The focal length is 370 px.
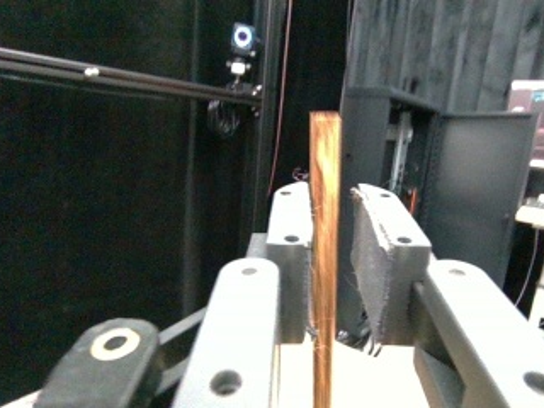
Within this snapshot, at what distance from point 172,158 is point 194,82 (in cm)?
27.2

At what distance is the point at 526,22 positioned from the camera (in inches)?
63.28

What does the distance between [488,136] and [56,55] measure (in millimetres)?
1559

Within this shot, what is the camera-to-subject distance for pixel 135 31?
1.11 meters

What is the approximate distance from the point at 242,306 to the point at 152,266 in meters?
1.32

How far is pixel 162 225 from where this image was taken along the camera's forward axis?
1.30 m

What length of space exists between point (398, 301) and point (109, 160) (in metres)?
1.17

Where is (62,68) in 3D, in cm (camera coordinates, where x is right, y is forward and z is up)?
(-50.3, 92.6, 32.6)

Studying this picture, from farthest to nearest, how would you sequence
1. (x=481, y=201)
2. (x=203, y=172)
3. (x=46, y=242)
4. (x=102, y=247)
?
(x=481, y=201)
(x=203, y=172)
(x=102, y=247)
(x=46, y=242)

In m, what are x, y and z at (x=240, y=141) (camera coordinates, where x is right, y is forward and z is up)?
(-0.122, 1.487, 0.247)

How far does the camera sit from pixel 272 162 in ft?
4.96

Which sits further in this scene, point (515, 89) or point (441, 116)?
point (441, 116)

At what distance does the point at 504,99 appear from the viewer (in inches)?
66.68

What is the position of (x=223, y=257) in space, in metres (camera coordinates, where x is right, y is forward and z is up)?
(-0.196, 1.543, -0.221)

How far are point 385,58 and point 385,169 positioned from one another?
2.170ft

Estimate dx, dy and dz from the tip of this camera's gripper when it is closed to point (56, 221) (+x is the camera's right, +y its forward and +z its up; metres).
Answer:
(-0.601, 0.941, -0.042)

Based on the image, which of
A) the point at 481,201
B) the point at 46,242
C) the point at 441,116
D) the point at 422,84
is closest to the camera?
the point at 46,242

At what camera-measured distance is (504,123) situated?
1425 millimetres

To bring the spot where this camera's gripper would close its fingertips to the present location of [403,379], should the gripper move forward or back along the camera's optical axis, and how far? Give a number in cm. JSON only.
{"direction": "forward", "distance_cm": 40.6}

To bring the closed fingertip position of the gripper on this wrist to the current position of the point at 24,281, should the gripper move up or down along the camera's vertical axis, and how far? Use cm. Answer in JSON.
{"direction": "down", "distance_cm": 19.9}

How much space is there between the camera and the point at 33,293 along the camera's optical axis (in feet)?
3.43

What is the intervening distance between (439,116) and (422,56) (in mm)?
380

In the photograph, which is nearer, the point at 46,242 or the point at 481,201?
the point at 46,242

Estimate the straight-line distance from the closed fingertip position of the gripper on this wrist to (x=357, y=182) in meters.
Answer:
1.47

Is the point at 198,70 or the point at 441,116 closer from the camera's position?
the point at 198,70

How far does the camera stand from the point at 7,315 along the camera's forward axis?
1.01 metres

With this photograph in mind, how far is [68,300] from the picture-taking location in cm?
112.0
